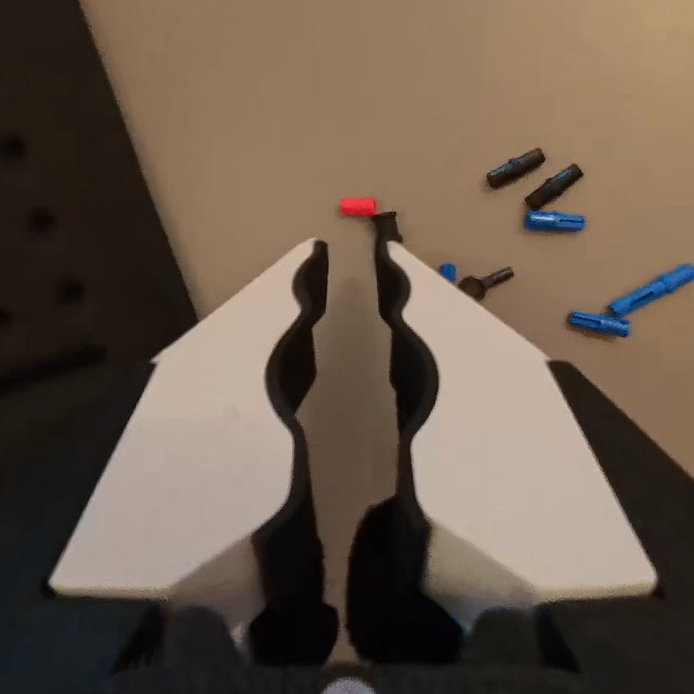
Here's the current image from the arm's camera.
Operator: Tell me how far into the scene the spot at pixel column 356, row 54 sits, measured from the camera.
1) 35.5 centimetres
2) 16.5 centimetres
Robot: 2
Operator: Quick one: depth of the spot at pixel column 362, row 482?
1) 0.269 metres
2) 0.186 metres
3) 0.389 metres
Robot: 2
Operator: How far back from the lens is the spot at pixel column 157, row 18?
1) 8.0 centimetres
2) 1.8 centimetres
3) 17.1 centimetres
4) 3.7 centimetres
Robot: 3
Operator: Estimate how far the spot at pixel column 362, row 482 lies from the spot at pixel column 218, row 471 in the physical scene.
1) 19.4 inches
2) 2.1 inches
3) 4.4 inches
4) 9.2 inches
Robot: 3
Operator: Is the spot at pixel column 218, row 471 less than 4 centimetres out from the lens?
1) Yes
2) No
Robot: 2
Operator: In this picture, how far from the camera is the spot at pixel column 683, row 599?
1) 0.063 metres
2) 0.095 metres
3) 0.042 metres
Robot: 1
